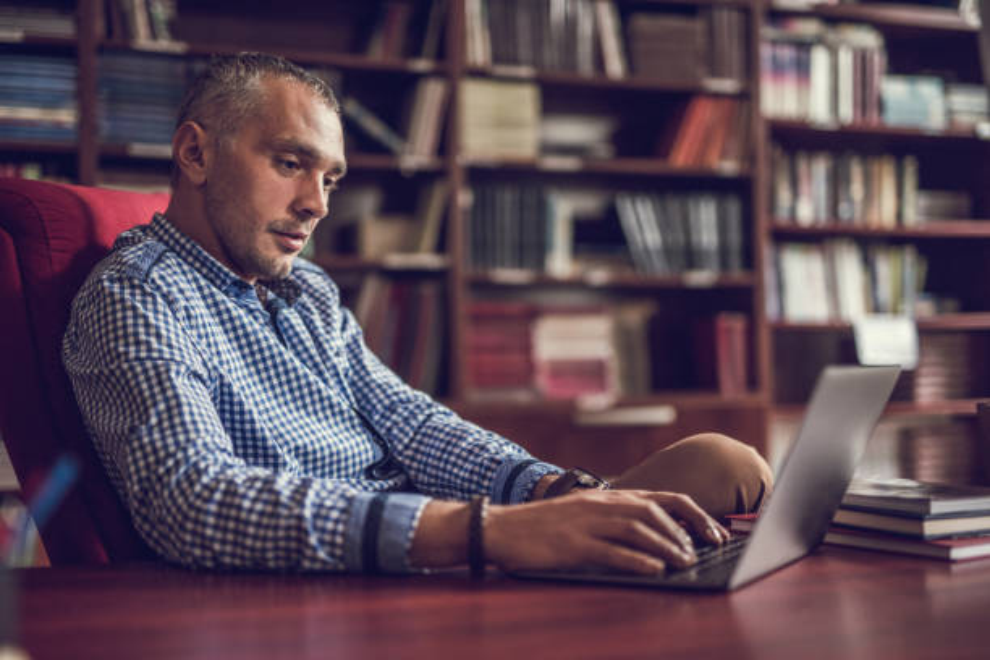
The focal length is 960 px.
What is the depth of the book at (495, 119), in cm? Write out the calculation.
Opposite edges: (499, 80), (499, 161)
Actual size: about 24.9 cm
Size in the image = 161 - 80 = 81 px
Distance = focal length * actual size / size in the image = 960 * 24.9 / 81 = 295.1 cm
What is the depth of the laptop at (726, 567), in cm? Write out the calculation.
Opposite edges: (582, 582), (897, 368)
Actual size: about 31.5 cm
Size in the image = sqrt((897 - 582)^2 + (582 - 368)^2) = 381 px
Distance = focal length * actual size / size in the image = 960 * 31.5 / 381 = 79.4 cm
